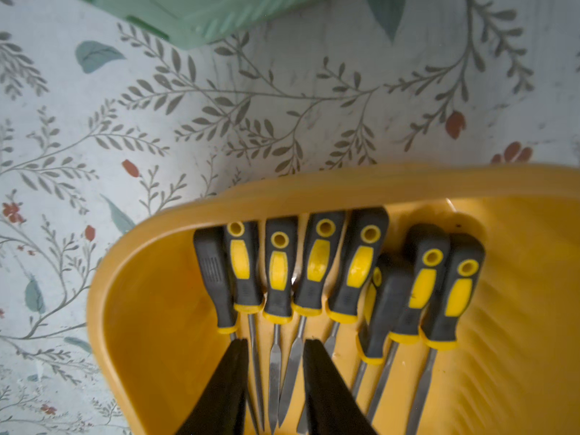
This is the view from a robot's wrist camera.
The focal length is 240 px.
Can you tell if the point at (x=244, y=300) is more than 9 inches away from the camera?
No.
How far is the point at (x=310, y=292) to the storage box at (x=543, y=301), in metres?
Somewhere around 0.089 metres.
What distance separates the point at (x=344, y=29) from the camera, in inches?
That's 3.9 inches.
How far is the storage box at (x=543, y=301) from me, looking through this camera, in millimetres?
Roughly 96 millimetres from the viewpoint.
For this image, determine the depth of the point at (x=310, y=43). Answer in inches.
4.0 inches, roughly.
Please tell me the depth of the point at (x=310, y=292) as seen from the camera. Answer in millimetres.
Looks like 125 millimetres.
